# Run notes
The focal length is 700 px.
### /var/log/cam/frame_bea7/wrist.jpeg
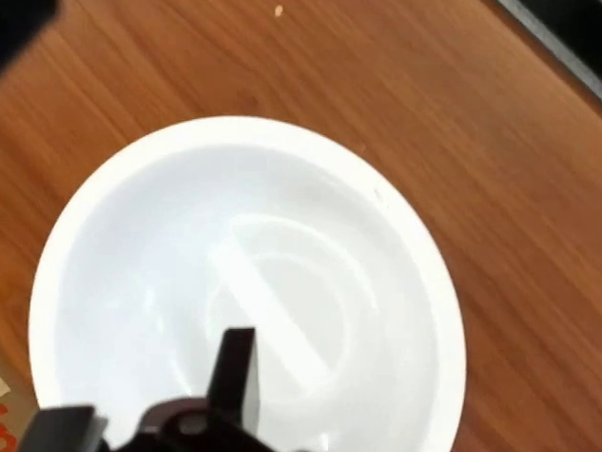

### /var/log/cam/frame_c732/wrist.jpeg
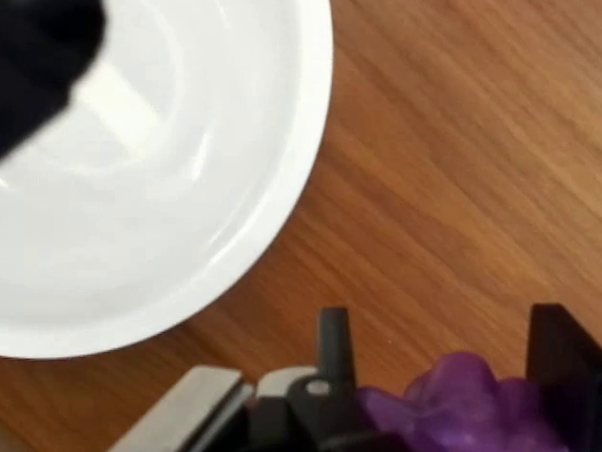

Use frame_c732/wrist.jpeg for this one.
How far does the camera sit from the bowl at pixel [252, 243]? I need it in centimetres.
25.4 cm
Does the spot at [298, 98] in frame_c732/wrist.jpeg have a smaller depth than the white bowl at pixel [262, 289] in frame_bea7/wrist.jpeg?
yep
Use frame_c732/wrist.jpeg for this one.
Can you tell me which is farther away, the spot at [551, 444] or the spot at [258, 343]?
the spot at [258, 343]
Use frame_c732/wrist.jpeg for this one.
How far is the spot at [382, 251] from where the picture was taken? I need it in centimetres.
31.0 cm
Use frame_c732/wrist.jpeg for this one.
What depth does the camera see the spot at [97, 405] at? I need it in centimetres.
32.5 cm
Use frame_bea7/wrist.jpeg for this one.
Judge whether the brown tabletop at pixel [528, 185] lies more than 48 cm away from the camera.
nope
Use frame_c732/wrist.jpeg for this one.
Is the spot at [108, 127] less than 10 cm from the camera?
nope
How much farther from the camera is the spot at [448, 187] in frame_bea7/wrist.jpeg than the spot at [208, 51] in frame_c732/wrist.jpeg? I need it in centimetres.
4.6 cm
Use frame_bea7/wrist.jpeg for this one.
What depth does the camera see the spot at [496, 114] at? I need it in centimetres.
34.2 cm
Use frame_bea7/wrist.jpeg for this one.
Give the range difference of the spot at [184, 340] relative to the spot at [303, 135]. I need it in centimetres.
8.4 cm
